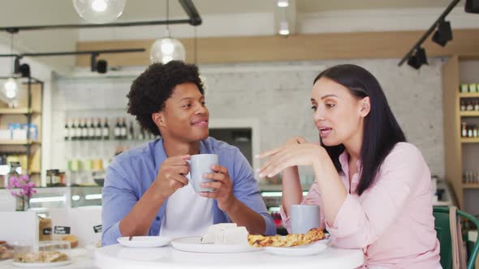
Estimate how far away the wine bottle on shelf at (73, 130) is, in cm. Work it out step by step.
Edges: (72, 119), (73, 140)
Actual size ~ 33.7 cm
Size in pixels = sqrt((73 - 72)**2 + (140 - 119)**2) = 21 px
Focal length ~ 550 px
Depth = focal length * actual size / size in pixels = 550 * 33.7 / 21 = 882.6 cm
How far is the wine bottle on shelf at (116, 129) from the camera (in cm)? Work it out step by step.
Edges: (117, 117), (117, 139)
Actual size ~ 33.4 cm
Size in pixels = 139 - 117 = 22 px
Depth = focal length * actual size / size in pixels = 550 * 33.4 / 22 = 835.0 cm
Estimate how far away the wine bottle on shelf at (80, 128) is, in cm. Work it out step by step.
Edges: (79, 118), (79, 139)
Actual size ~ 34.6 cm
Size in pixels = 139 - 118 = 21 px
Depth = focal length * actual size / size in pixels = 550 * 34.6 / 21 = 906.2 cm
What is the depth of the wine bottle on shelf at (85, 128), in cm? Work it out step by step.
Edges: (85, 118), (85, 139)
Actual size ~ 33.7 cm
Size in pixels = 139 - 118 = 21 px
Depth = focal length * actual size / size in pixels = 550 * 33.7 / 21 = 882.6 cm
